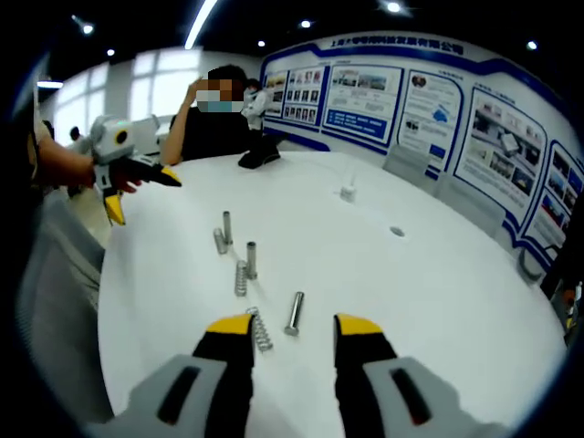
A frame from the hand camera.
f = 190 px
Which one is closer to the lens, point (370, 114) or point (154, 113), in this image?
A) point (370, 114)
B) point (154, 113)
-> A
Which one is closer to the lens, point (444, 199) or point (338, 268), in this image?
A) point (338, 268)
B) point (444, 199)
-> A
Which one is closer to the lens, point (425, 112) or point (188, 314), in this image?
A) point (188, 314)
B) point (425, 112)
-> A
